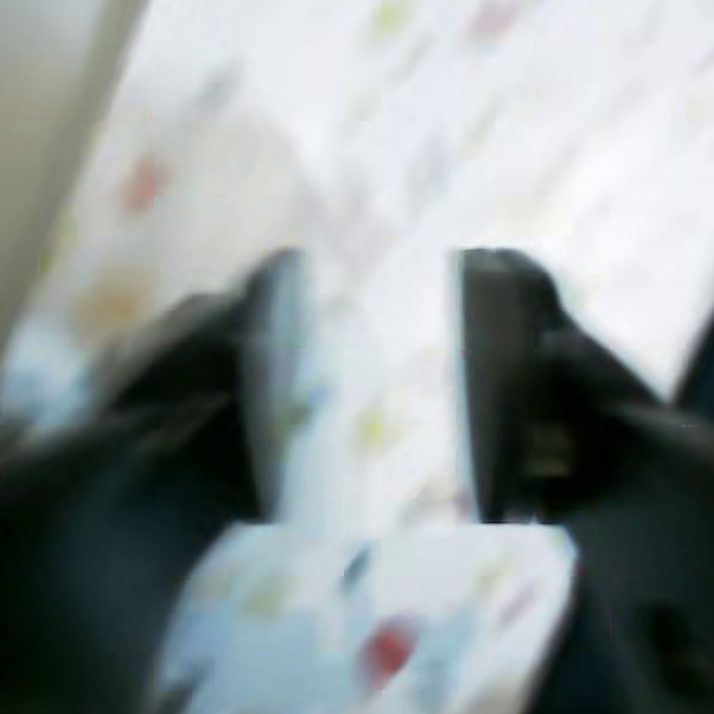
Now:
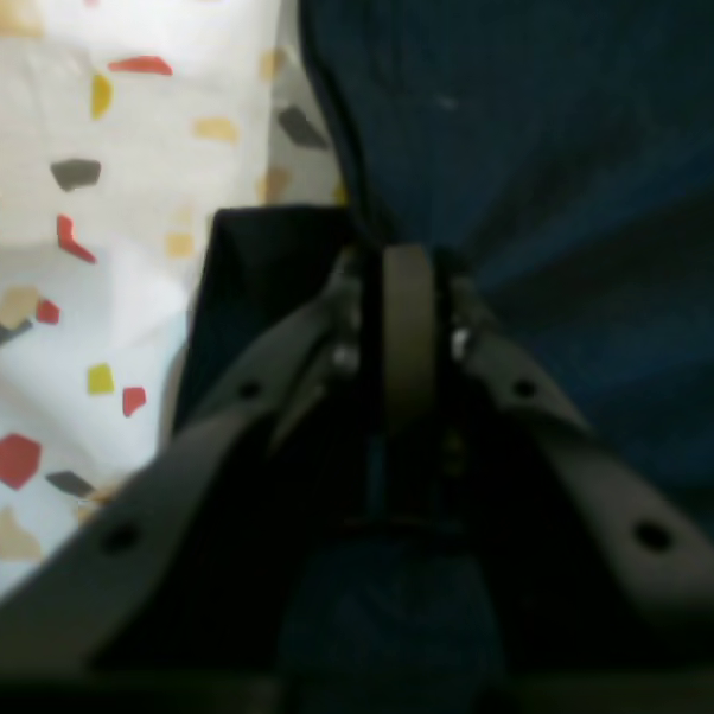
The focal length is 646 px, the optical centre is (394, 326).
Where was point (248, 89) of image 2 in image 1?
[695, 318]
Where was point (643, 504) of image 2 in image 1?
on the gripper
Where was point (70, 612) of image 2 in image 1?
on the gripper
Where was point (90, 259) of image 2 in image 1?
hidden
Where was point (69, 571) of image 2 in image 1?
on the gripper
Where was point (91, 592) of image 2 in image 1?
on the gripper
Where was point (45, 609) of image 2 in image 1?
on the gripper
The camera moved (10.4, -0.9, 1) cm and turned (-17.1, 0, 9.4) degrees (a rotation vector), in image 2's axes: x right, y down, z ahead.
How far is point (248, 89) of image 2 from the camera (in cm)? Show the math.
Same point in image 1: (695, 318)
Lens distortion: small
Corrected for the turn = (695, 318) rotated by (17.1, 0, -9.4) degrees = (692, 66)
Shift in x = 692 - 248 = 444 px
Pixels from centre = 692 - 394 = 298 px
Depth = (focal length × move right - pixels from centre × move ahead) / shift = (646 × 10.4 - 298 × 1) / 444 = (6718.4 - 298) / 444 = 6420.4 / 444 = 14.5 cm
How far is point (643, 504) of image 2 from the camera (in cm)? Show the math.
Same point in image 1: it moves with the camera, so can't triangulate
Estimated depth ≈ 6.7 cm
